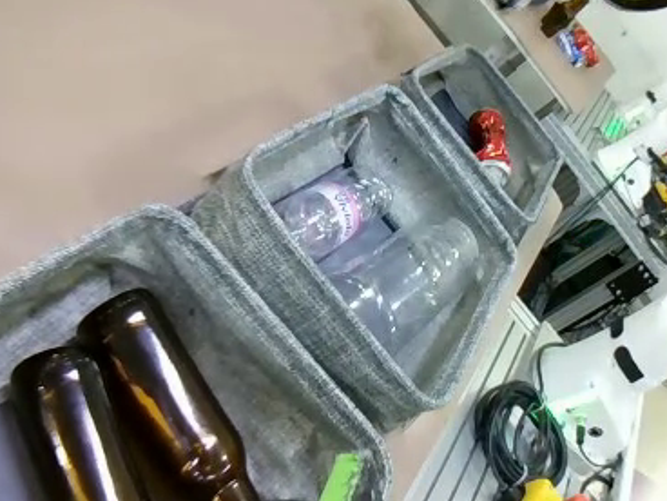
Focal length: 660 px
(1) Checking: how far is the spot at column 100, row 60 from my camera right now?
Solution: 52.2 centimeters, roughly.
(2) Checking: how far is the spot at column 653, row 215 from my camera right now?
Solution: 189.7 centimeters, roughly.
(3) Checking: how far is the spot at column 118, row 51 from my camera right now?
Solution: 54.2 centimeters, roughly.
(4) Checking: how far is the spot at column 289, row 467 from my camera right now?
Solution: 40.8 centimeters, roughly.
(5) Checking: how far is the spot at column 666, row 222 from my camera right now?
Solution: 190.2 centimeters, roughly.
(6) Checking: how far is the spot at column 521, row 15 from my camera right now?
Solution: 199.6 centimeters, roughly.
